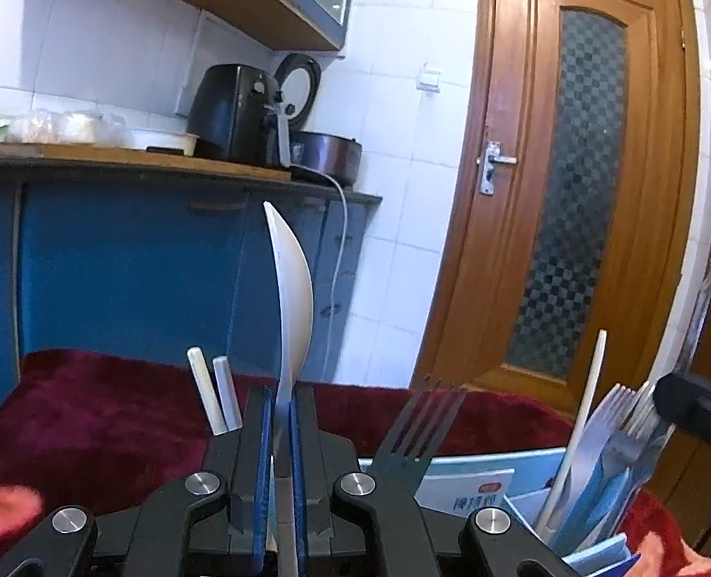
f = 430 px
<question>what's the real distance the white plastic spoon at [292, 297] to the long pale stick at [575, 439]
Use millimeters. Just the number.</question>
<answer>158</answer>
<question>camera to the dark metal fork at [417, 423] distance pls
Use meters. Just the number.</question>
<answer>0.152</answer>
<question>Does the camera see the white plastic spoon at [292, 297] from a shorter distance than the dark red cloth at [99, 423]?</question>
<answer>yes</answer>
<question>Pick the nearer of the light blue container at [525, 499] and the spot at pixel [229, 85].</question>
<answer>light blue container at [525, 499]</answer>
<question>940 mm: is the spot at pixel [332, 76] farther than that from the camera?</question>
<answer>yes</answer>
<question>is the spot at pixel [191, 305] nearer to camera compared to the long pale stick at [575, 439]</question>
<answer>no</answer>
